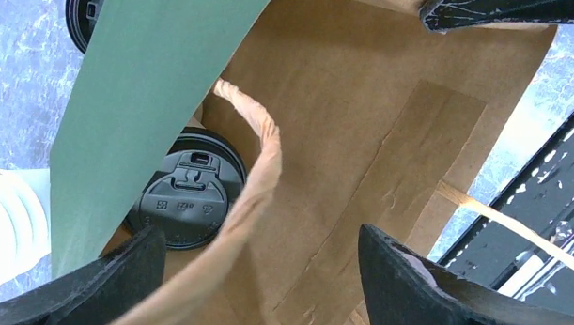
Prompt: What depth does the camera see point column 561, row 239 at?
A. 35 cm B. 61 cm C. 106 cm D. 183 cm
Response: A.

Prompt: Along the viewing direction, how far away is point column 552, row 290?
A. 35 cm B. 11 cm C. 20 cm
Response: A.

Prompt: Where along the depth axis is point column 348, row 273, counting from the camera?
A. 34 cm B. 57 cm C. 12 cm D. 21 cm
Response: D.

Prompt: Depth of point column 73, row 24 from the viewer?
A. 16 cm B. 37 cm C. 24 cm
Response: B.

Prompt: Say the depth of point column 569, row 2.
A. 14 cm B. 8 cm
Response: A.

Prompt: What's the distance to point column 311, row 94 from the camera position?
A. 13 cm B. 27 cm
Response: B.

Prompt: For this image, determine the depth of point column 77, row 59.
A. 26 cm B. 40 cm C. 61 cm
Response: B.

